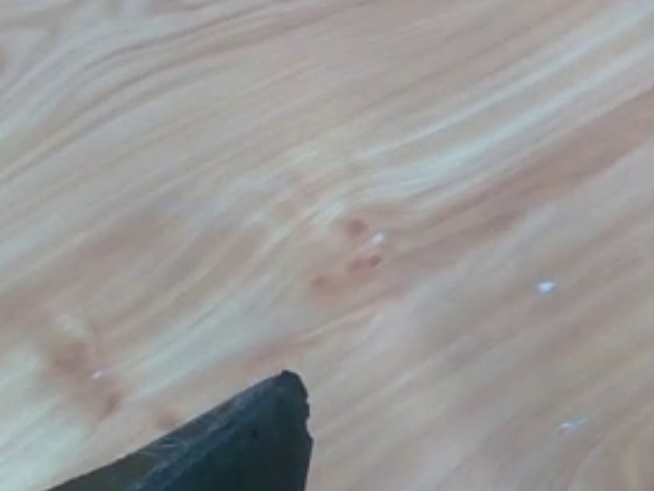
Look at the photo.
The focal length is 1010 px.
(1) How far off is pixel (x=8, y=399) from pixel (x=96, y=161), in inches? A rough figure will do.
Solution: 3 inches.
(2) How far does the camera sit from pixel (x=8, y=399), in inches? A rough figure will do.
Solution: 13 inches.
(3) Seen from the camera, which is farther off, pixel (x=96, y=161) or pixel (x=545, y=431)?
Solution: Pixel (x=96, y=161).
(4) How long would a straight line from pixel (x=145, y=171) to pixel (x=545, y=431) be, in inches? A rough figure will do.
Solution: 6 inches.
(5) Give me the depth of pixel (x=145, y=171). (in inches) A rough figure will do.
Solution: 13 inches.
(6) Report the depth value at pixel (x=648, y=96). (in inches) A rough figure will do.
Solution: 11 inches.
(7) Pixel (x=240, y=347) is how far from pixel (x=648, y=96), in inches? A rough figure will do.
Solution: 5 inches.
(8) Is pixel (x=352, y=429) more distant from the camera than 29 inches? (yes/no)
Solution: No.
